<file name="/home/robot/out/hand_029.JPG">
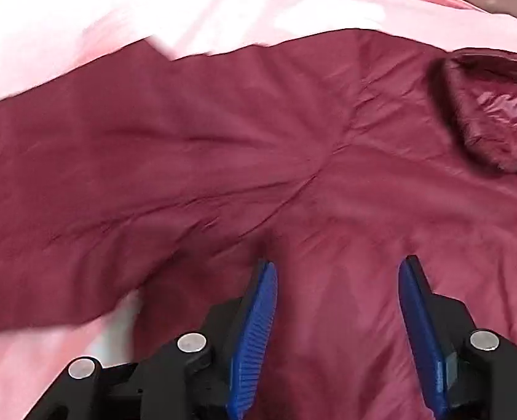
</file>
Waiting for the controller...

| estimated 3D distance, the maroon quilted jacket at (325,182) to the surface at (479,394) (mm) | 177 |
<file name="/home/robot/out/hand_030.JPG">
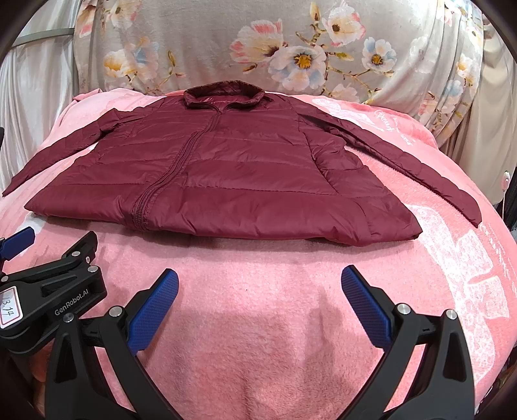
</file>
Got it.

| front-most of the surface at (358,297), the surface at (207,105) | surface at (358,297) |
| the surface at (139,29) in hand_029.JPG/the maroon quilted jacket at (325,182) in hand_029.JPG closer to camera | maroon quilted jacket at (325,182) in hand_029.JPG |
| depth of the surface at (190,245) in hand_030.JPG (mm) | 162 |
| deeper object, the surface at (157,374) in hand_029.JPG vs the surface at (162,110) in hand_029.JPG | surface at (162,110) in hand_029.JPG |
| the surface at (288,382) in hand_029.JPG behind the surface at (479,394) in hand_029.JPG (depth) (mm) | 108 |
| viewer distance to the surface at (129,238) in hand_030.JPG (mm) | 159 |
